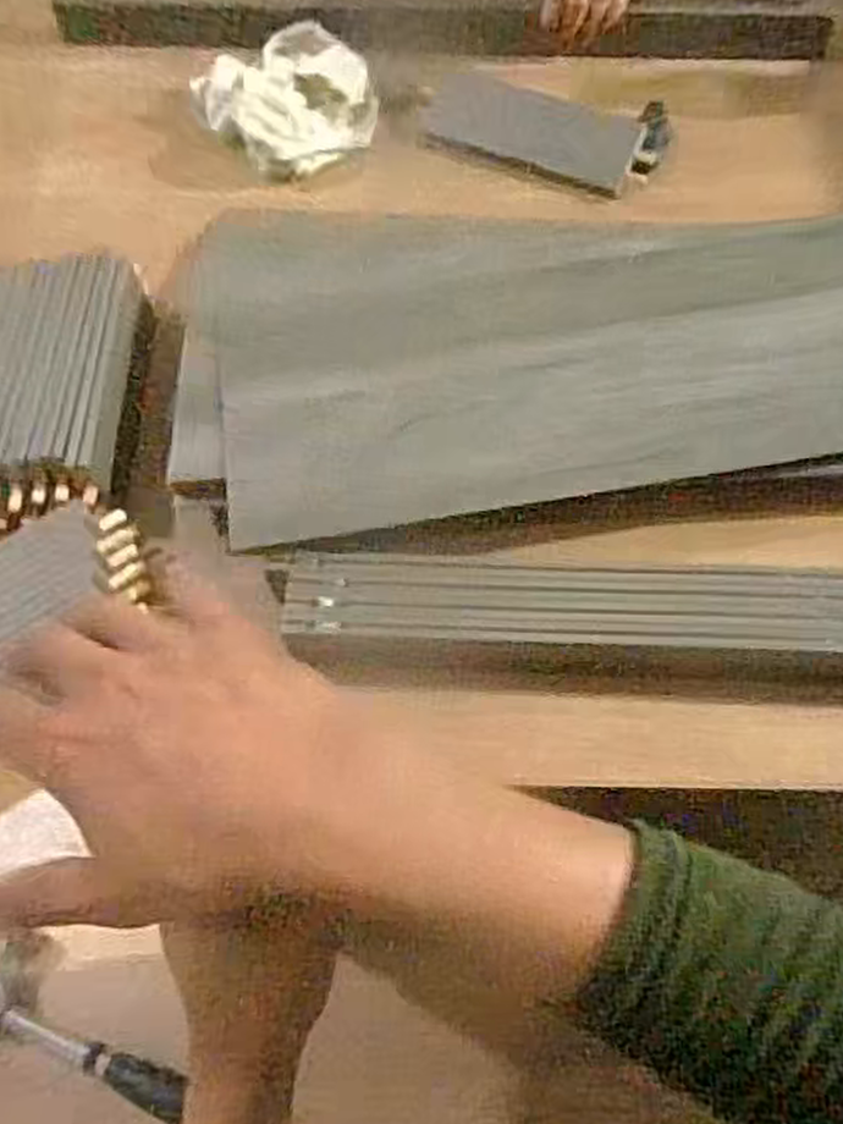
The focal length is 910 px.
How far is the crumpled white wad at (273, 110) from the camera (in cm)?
85.5
